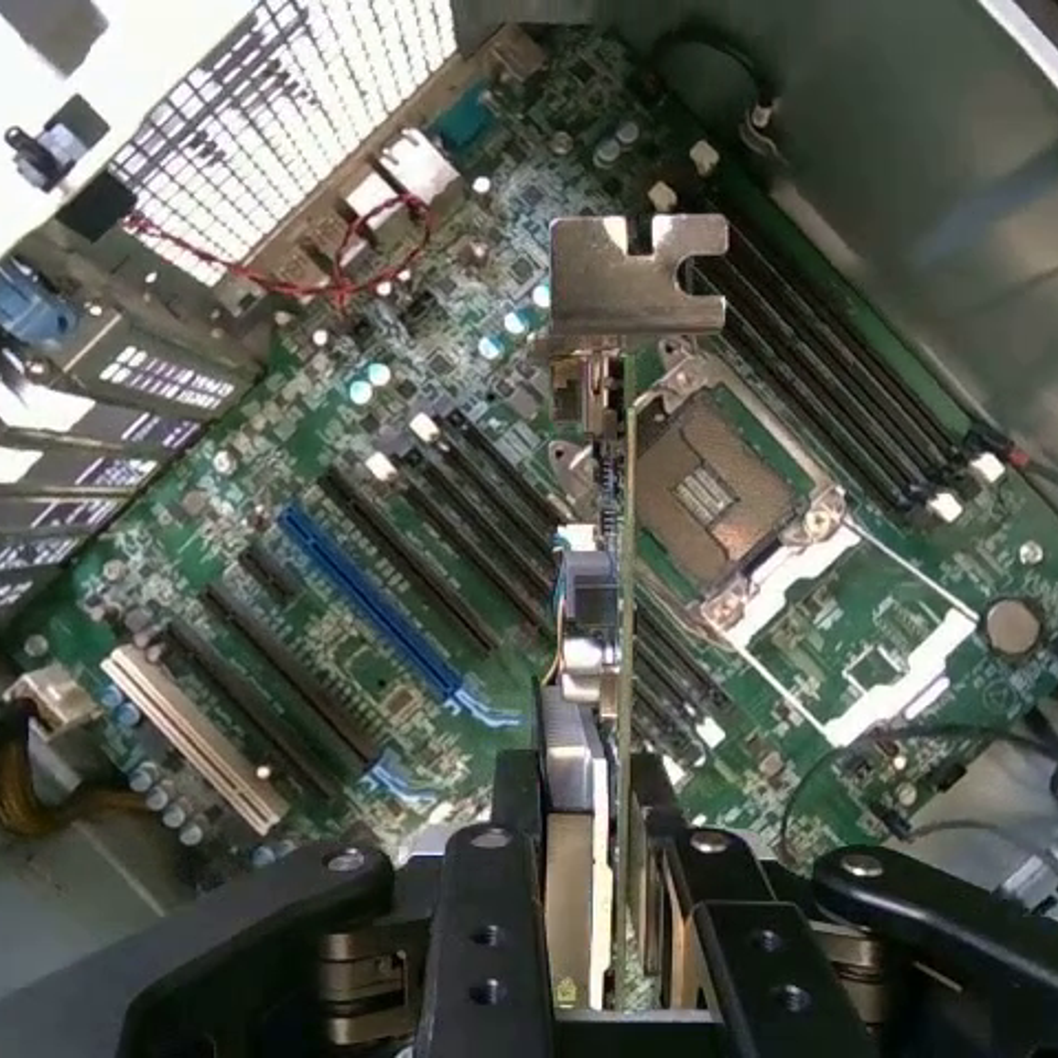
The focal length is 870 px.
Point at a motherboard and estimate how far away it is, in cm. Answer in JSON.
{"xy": [333, 583], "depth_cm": 32.1}
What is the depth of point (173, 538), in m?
0.324
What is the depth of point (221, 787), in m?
0.312
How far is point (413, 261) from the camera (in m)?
0.316
